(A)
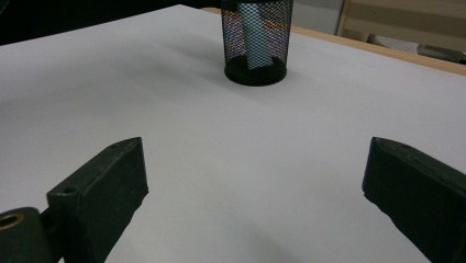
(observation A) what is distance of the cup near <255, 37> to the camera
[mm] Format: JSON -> {"answer_mm": 257}
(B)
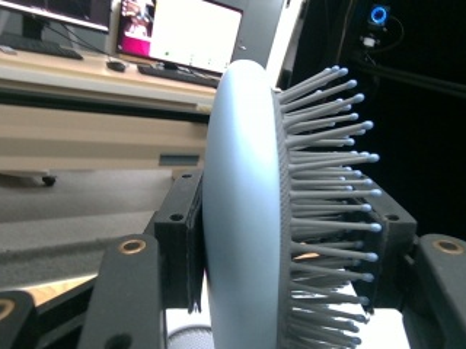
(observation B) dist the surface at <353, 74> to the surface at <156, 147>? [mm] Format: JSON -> {"answer_mm": 955}
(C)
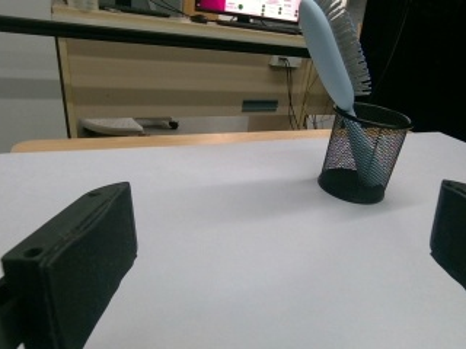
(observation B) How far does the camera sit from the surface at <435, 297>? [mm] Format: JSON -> {"answer_mm": 60}
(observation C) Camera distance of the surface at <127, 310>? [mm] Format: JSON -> {"answer_mm": 205}
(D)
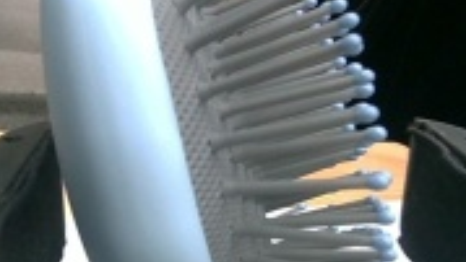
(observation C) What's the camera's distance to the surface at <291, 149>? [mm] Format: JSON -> {"answer_mm": 492}
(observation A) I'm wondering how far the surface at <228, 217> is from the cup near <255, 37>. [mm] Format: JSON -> {"answer_mm": 188}
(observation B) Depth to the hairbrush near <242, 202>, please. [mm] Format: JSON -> {"answer_mm": 69}
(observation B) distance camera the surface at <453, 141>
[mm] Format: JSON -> {"answer_mm": 1106}
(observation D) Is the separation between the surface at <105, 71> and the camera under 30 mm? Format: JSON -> {"answer": false}
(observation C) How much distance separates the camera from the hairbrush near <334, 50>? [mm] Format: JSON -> {"answer_mm": 289}
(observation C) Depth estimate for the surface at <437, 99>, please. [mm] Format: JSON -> {"answer_mm": 1446}
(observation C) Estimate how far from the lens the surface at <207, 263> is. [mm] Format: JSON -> {"answer_mm": 249}
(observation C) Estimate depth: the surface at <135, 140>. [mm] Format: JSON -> {"answer_mm": 508}
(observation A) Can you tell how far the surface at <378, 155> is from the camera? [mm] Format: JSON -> {"answer_mm": 82}
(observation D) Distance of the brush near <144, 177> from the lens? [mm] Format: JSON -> {"answer_mm": 68}
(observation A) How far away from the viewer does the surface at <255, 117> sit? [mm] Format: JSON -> {"answer_mm": 246}
